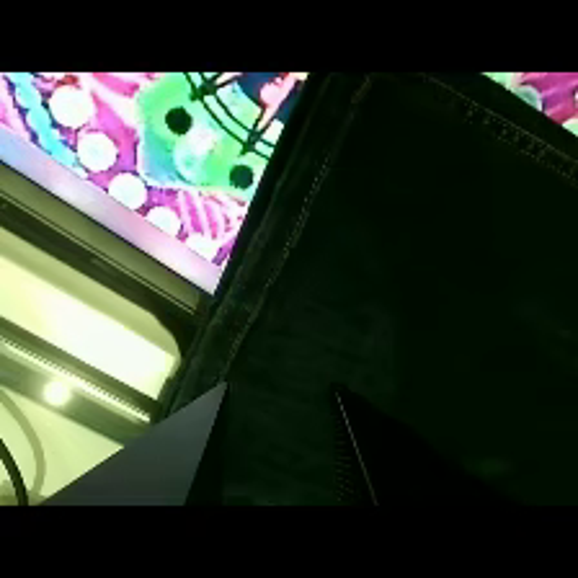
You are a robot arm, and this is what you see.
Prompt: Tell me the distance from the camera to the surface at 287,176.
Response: 27.5 centimeters

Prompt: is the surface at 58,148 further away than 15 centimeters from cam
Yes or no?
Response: yes

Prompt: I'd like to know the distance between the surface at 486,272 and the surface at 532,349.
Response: 5.2 centimeters

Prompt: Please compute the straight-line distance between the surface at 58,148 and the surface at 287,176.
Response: 10.1 centimeters

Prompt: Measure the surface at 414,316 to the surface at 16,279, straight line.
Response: 18.8 centimeters

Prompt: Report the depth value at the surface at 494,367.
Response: 32.0 centimeters

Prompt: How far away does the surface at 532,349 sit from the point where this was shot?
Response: 32.1 centimeters

